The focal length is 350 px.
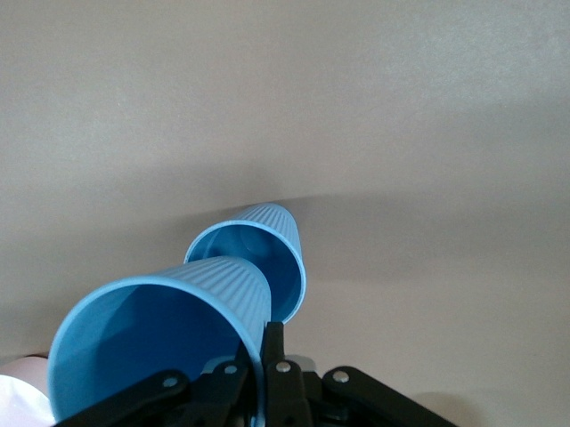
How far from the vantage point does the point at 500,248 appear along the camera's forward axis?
307 millimetres

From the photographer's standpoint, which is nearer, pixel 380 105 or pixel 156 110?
pixel 380 105

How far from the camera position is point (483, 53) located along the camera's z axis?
0.267 metres

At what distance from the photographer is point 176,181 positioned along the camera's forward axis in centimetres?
32.7

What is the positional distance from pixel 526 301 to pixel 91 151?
1.427 feet

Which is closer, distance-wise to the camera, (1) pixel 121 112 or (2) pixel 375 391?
(2) pixel 375 391

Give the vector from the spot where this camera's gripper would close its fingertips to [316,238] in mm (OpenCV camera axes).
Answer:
(38, -37, 162)

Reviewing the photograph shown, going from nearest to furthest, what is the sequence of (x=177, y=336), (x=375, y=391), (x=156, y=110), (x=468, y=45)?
1. (x=375, y=391)
2. (x=177, y=336)
3. (x=468, y=45)
4. (x=156, y=110)

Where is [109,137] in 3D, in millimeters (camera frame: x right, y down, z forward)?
(-168, -73, 323)

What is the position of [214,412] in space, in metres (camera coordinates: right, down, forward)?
(-0.019, 0.051, 0.088)

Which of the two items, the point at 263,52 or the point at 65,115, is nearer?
the point at 263,52

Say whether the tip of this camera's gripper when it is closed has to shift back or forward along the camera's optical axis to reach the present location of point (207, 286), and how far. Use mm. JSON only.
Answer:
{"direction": "back", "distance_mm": 32}

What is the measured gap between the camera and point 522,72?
267 millimetres

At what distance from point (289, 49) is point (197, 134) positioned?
0.357 ft

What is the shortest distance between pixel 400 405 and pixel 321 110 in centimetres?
24.4

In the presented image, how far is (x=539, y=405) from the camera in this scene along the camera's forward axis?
0.346 m

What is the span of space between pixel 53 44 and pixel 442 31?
1.088 ft

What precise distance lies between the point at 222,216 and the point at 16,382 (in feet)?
0.950

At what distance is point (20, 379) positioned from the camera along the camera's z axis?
14.24 inches

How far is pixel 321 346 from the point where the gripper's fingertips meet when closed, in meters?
0.214

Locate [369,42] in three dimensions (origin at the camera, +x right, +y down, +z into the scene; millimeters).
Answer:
(66, -139, 275)

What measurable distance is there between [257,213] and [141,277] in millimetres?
133

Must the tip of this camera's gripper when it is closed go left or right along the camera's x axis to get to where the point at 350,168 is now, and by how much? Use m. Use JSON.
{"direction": "right", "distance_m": 0.066}

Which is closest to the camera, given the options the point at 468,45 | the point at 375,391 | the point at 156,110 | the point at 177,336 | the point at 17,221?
the point at 375,391

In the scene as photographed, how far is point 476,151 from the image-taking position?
0.287 metres

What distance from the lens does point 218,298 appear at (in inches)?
4.98

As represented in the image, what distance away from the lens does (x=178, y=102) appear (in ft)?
1.004
